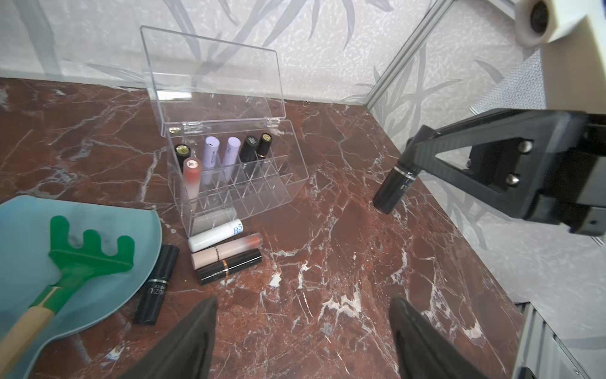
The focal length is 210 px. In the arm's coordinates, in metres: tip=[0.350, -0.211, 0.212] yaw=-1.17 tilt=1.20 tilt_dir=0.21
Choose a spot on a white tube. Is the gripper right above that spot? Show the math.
White tube: pixel (213, 236)
Spot straight below the gripper: (222, 349)
Gap right in the image ≈ -0.041 m
Gap up in the image ≈ 0.111 m
Image right, in the arm's axes = (cos(yaw), sin(yaw)) = (cos(-1.17), sin(-1.17)) = (0.390, -0.921)
Image up, in the arm's axes = (-sin(yaw), cos(yaw)) = (0.921, 0.390)
Move = gap right * image right + gap up * image up = -0.041 * (0.390, -0.921) + 0.111 * (0.921, 0.390) = (0.086, 0.081) m
Target = tip + move = (0.350, -0.211) + (0.086, 0.081) = (0.436, -0.130) m
Distance to move = sqrt(0.086^2 + 0.081^2) = 0.118 m
Lined up (within 0.02 m)? 0.118 >= 0.02, so no
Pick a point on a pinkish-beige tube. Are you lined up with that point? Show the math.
Pinkish-beige tube: pixel (249, 242)
Spot straight below the gripper: (222, 349)
Gap right in the image ≈ 0.008 m
Gap up in the image ≈ 0.113 m
Image right, in the arm's axes = (cos(yaw), sin(yaw)) = (cos(-1.17), sin(-1.17)) = (0.390, -0.921)
Image up, in the arm's axes = (-sin(yaw), cos(yaw)) = (0.921, 0.390)
Move = gap right * image right + gap up * image up = 0.008 * (0.390, -0.921) + 0.113 * (0.921, 0.390) = (0.107, 0.037) m
Target = tip + move = (0.350, -0.211) + (0.107, 0.037) = (0.457, -0.174) m
Distance to move = sqrt(0.107^2 + 0.037^2) = 0.113 m
Lined up (within 0.02 m)? 0.113 >= 0.02, so no
